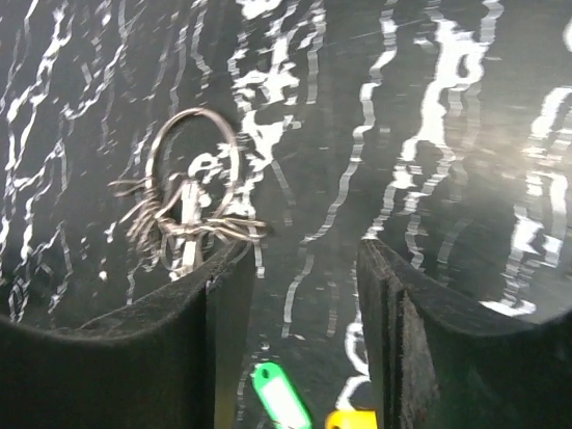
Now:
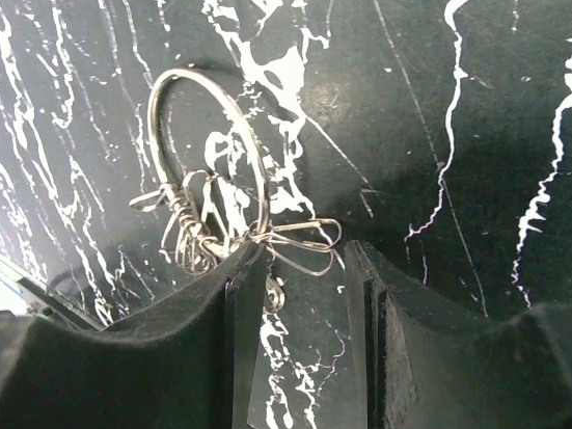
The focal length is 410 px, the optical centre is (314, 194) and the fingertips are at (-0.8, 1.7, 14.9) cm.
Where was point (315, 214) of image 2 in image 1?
[254, 218]
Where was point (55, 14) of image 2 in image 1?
[120, 48]
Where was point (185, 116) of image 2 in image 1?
[188, 139]
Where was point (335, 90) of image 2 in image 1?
[294, 150]
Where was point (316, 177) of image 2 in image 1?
[262, 195]
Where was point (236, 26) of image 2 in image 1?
[249, 101]
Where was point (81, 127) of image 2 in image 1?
[88, 122]
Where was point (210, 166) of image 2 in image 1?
[190, 174]
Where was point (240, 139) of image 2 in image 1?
[221, 162]
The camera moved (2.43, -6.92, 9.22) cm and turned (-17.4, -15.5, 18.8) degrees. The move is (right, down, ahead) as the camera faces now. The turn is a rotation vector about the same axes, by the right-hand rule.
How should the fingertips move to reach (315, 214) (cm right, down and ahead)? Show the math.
In image 1: (254, 218)
Lens distortion: small
Corrected for the turn = (254, 218) rotated by (17.4, 15.5, -18.8) degrees = (355, 93)
Parallax in y = 93 - 214 = -121 px
Pixels from centre = 93 - 194 = -101 px
Depth = (focal length * move down - pixels from centre * move ahead) / parallax = (410 * (-6.92) - (-101) * 9.22) / (-121) = (-2837.2 - (-931.22)) / (-121) = -1905.98 / (-121) = 15.8 cm
Right of the camera = (x - centre x) * depth / focal length = (315 - 314) * 15.8 / 410 = 0.0 cm
Down from the camera = (y - centre y) * depth / focal length = (214 - 194) * 15.8 / 410 = 0.8 cm
From the fingertips = (right, down, depth) - fingertips = (0.0, 0.8, 15.8) - (-0.8, 1.7, 14.9) = (0.8, -0.9, 0.9) cm
If I closed now, would that point be between the fingertips? maybe
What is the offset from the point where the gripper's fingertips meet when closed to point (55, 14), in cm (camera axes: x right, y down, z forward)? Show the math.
In image 1: (120, 48)
Lens distortion: small
Corrected for the turn = (120, 48) rotated by (17.4, 15.5, -18.8) degrees = (168, -27)
Parallax in x = 168 - 55 = 113 px
Pixels from centre = 168 - 314 = -146 px
Depth = (focal length * move right - pixels from centre * move ahead) / parallax = (410 * 2.43 - (-146) * 9.22) / 113 = (996.3 - (-1346.12)) / 113 = 2342.42 / 113 = 20.7 cm
Right of the camera ≈ -13.2 cm
Down from the camera ≈ -9.3 cm
From the fingertips = (right, down, depth) - fingertips = (-13.2, -9.3, 20.7) - (-0.8, 1.7, 14.9) = (-12.4, -11.0, 5.8) cm
If I closed now, would that point be between the fingertips? no
